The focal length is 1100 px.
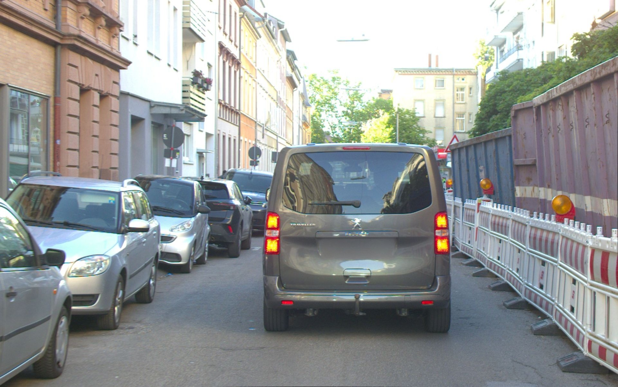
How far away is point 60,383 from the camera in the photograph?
8.38 metres

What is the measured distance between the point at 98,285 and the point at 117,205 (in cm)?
153

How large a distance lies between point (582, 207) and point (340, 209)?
3.30 m

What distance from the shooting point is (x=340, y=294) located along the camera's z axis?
10.1m

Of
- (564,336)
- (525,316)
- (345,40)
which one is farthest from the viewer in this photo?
(345,40)

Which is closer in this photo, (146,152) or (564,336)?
(564,336)

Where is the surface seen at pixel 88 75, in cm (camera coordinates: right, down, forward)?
(-446, -230, 2249)

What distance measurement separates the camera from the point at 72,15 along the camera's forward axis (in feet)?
71.0

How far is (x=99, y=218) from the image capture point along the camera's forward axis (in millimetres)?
13482

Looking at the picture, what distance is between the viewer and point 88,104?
22.6 metres

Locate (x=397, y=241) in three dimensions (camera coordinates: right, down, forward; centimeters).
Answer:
(82, 47, 1011)

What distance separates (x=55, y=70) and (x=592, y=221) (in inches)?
497

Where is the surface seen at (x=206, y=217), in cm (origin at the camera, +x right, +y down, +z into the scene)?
(-171, 47, 1885)

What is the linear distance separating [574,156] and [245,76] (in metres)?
46.0

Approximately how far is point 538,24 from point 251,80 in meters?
16.4

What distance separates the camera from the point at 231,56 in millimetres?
50588

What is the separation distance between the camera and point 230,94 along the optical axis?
5052 centimetres

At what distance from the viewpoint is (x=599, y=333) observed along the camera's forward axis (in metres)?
8.85

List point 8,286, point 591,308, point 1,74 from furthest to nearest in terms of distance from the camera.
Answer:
point 1,74
point 591,308
point 8,286

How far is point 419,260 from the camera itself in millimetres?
10115

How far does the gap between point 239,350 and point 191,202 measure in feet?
29.7

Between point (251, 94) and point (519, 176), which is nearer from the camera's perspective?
point (519, 176)

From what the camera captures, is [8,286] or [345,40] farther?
[345,40]
